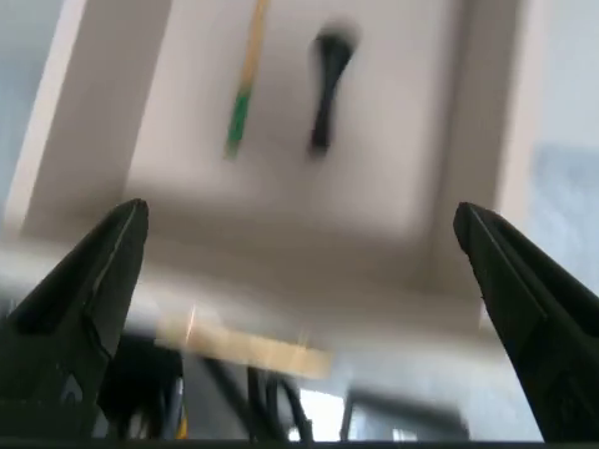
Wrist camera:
- depth of pixel 373,156: 18 inches.
- pixel 372,30 depth: 18 inches.
- pixel 427,132 ↔ pixel 379,64 distance: 4 inches.
- pixel 427,132 range from camera: 18 inches.
